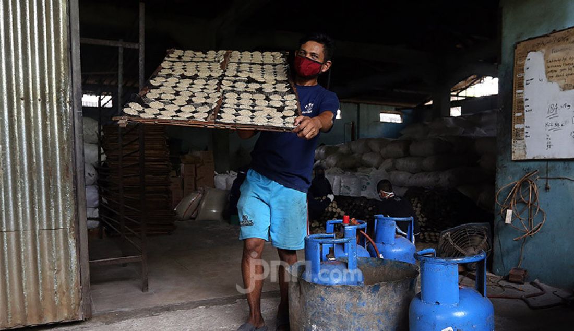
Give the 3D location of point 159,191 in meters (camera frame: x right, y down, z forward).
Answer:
(-1.93, 0.39, 6.50)

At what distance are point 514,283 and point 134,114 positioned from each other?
3.54 metres

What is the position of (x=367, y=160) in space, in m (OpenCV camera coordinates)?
(1.54, -0.10, 8.21)

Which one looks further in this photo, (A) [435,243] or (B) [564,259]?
(A) [435,243]

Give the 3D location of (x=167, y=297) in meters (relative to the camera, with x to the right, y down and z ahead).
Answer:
(-0.95, 1.06, 3.42)

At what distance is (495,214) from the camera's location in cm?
419

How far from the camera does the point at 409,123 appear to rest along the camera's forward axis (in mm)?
20234

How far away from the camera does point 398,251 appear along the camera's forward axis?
3221mm

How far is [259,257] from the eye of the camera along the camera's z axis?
2717 mm

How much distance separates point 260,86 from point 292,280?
123 centimetres

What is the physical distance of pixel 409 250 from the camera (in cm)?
327

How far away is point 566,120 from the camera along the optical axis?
138 inches

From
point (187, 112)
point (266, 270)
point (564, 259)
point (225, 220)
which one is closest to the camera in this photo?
point (187, 112)

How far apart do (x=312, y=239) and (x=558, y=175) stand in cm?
253

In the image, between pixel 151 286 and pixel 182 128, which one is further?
pixel 182 128

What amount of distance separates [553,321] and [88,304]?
3184 mm

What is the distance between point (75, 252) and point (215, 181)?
5781 millimetres

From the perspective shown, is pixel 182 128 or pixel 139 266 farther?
pixel 182 128

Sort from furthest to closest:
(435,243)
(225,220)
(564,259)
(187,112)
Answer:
(225,220) > (435,243) > (564,259) > (187,112)

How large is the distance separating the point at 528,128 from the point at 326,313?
2.78 meters

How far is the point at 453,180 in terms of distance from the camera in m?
6.12

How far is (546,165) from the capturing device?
12.2 feet

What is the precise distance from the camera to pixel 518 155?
3938 mm
